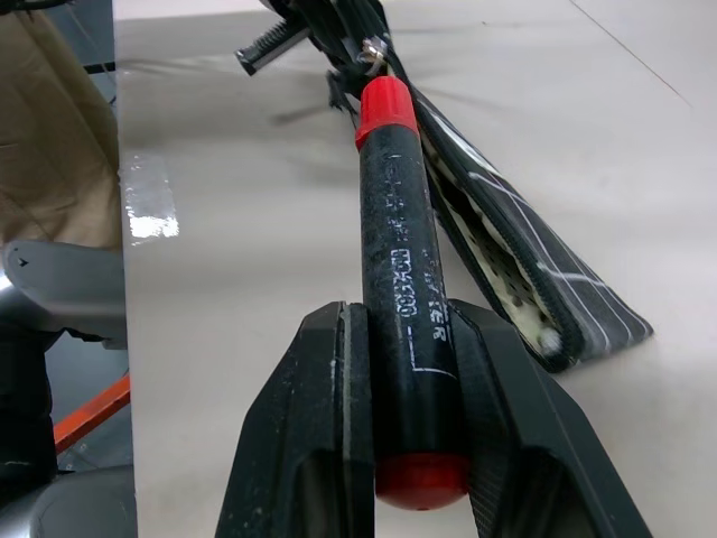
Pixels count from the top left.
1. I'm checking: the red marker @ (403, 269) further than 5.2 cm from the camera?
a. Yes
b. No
a.
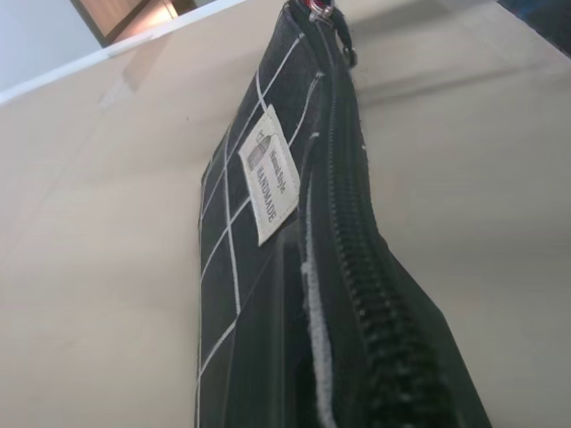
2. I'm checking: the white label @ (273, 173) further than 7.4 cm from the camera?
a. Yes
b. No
a.
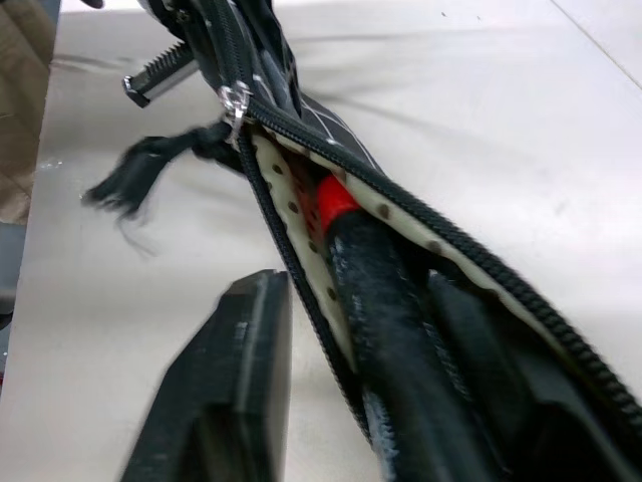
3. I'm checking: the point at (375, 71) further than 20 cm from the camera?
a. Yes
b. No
a.
